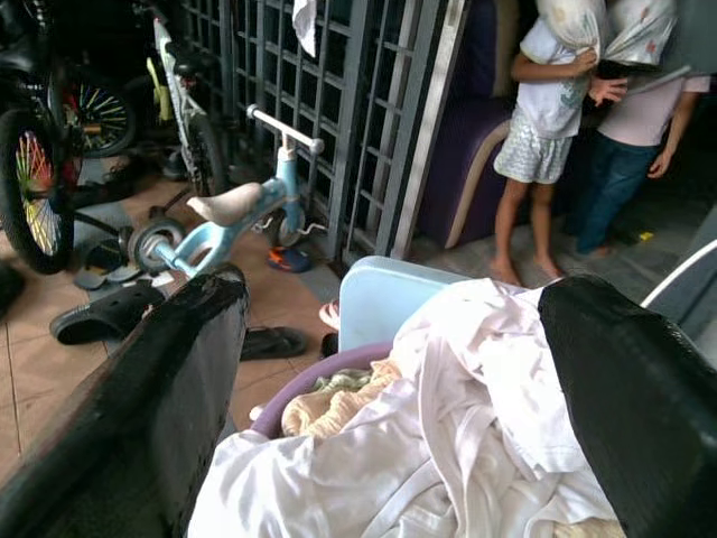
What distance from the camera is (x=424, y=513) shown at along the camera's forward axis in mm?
284

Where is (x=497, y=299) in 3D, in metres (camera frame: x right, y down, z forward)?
(0.126, 0.032, 0.412)

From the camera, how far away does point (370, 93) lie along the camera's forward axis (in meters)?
1.17

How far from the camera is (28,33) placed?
4.079ft

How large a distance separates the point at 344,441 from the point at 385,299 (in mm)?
192

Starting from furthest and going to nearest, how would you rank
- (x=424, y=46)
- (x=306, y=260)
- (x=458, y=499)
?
(x=306, y=260), (x=424, y=46), (x=458, y=499)

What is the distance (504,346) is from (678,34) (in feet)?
4.38

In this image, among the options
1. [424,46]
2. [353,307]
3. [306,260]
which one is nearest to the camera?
[353,307]

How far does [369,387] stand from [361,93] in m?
0.96

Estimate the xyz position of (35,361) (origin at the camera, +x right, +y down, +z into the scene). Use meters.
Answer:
(-0.754, 0.223, 1.040)

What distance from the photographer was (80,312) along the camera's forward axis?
1.06 m

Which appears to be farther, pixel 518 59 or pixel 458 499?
pixel 518 59

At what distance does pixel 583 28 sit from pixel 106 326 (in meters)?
1.40

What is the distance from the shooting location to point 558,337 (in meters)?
0.10

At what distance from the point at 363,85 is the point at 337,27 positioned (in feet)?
0.57

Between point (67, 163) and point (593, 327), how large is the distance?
1.53 meters

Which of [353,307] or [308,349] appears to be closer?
[353,307]

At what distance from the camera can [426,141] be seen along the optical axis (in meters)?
1.20

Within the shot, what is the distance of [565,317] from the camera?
9.1cm

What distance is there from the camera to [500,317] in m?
0.39

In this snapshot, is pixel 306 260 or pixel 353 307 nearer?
pixel 353 307

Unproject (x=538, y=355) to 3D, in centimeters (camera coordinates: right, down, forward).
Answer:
(13.7, 7.0, 34.6)

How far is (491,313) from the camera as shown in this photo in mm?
394
